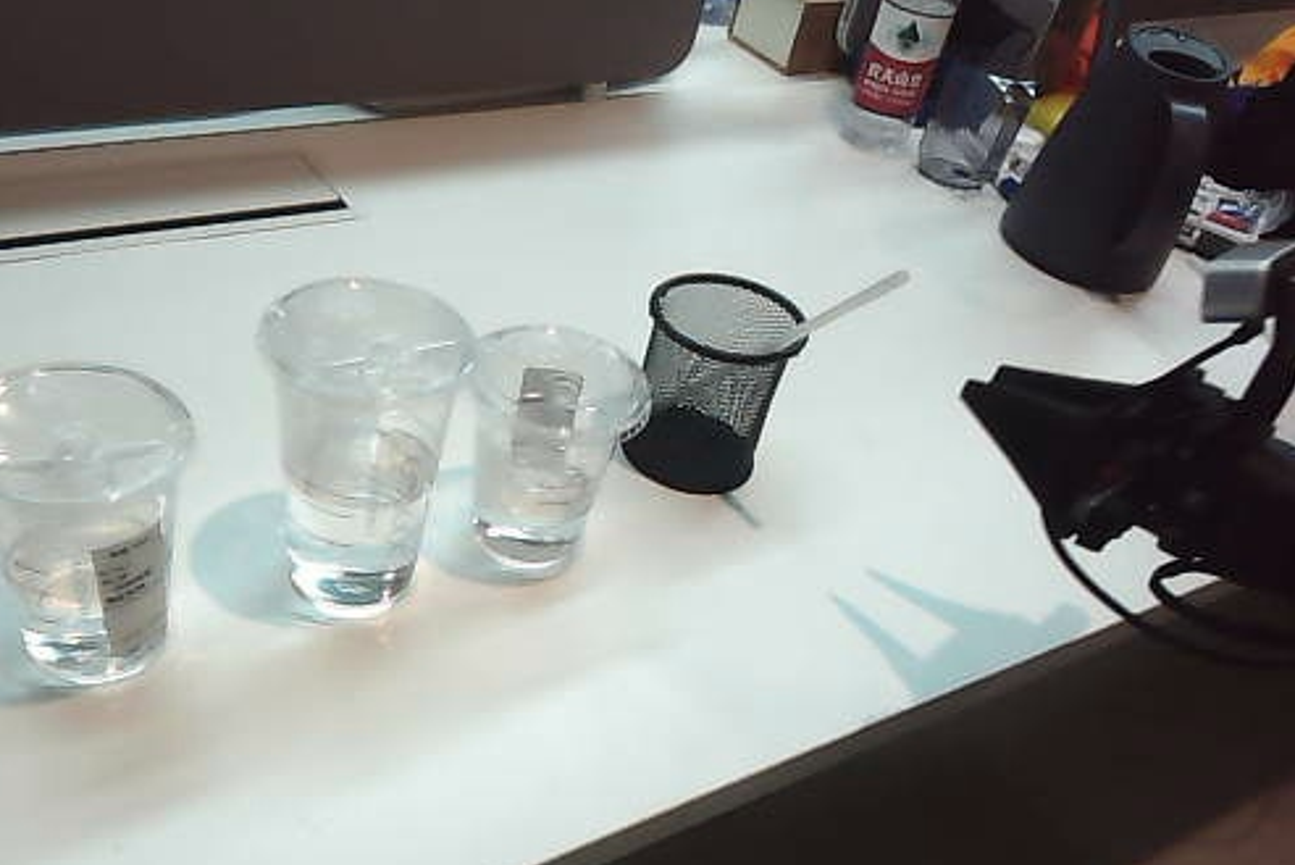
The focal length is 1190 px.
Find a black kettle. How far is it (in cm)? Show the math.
Pixel: (1099, 206)
Edges: (1061, 124), (1192, 190)
Size in the image = sqrt((1192 - 1061)**2 + (190 - 124)**2) = 147 px
Physical size ~ 11.6 cm
Depth = focal length * physical size / size in the image = 1190 * 11.6 / 147 = 93.9 cm
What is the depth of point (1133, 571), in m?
0.72
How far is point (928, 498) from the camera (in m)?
0.75
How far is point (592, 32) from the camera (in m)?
1.09
